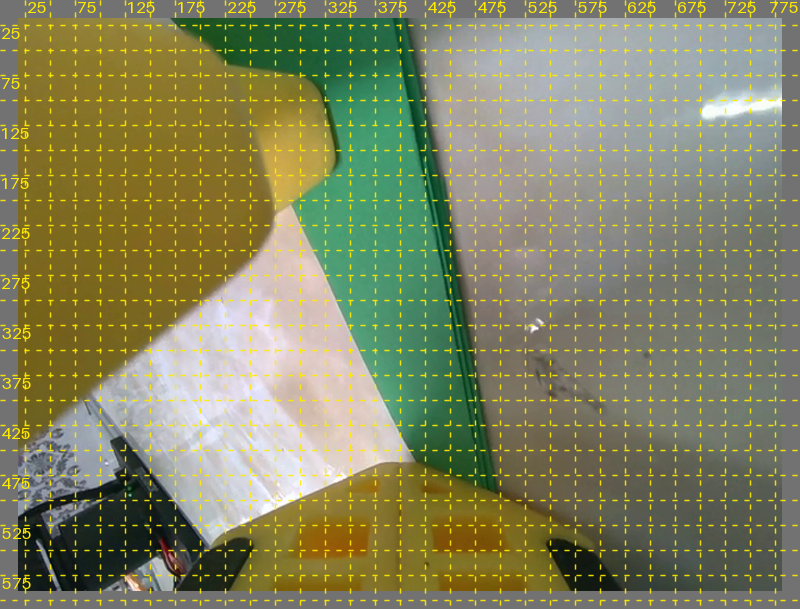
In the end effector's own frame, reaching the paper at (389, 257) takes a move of 0.2 cm left, 4.8 cm up and 0.1 cm forward.
